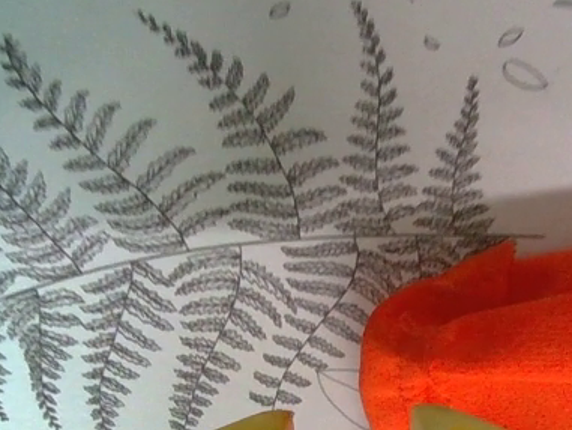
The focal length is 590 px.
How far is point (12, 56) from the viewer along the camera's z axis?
12.6 cm

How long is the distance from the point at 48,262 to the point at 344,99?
75 mm

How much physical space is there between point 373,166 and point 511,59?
36 millimetres

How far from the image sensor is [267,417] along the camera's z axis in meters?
0.088

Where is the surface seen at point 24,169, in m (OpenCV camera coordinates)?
(-0.056, -0.010, 0.131)

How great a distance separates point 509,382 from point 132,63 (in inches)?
4.10

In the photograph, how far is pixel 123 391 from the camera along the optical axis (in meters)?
0.140

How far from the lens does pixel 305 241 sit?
0.128 metres

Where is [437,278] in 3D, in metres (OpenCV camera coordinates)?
(0.033, 0.014, 0.125)

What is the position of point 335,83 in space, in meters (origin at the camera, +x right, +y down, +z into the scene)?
(0.010, -0.027, 0.120)

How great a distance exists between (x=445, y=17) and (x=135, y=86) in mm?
65

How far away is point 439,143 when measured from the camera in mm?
121

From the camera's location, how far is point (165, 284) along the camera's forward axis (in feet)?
0.437

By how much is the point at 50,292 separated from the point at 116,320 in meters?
0.016

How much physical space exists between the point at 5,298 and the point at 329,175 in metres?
0.079

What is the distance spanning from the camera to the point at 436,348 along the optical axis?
0.394 ft

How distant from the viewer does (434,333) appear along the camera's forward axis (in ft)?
0.398

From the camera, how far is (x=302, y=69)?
4.74 inches
